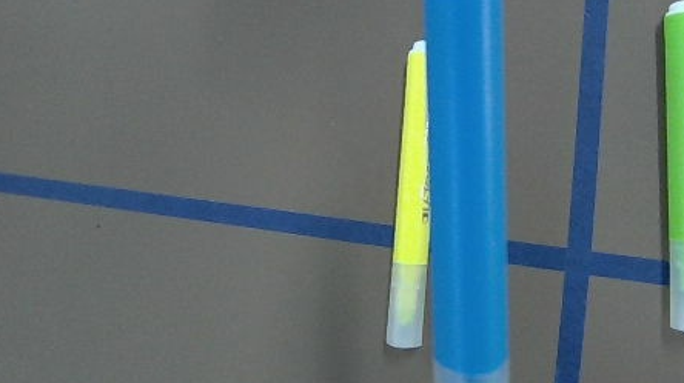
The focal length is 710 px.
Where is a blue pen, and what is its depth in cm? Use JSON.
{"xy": [466, 148], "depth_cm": 12.6}
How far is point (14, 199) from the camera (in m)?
0.358
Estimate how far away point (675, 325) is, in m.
0.277
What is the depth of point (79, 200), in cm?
34.9
